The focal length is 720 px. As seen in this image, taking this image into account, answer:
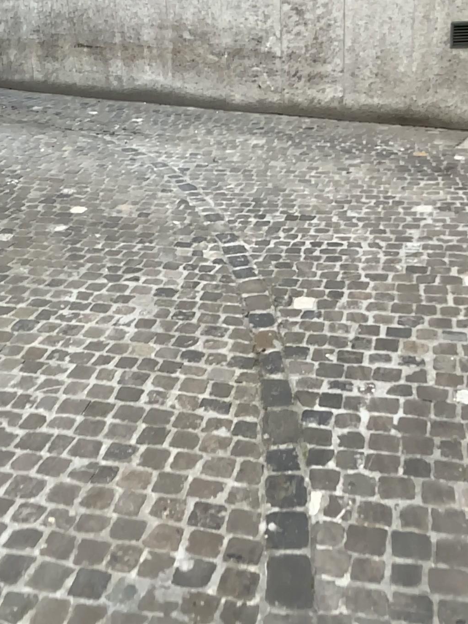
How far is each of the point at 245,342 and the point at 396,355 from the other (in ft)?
1.96

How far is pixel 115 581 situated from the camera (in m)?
1.86

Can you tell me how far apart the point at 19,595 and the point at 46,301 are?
169cm

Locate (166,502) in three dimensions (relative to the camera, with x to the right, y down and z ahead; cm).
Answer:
(-19, 55, 211)

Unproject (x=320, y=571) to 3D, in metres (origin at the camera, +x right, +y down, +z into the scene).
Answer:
(0.22, 0.66, 1.86)

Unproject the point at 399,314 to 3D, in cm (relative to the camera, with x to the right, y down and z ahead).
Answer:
(70, 1, 304)

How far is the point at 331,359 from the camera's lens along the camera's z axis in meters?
2.77

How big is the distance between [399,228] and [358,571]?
2438 mm

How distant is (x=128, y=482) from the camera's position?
2192 millimetres

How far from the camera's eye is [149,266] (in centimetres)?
362

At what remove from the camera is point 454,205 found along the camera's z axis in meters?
4.21

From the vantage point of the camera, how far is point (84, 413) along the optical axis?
8.26 ft

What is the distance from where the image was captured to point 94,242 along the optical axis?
3.93 m

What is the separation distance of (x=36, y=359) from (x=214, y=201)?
1948 mm

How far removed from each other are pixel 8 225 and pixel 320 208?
1824mm

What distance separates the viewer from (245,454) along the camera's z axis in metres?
2.30

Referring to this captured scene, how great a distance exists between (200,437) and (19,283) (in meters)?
1.54

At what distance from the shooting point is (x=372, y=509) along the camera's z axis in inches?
80.2
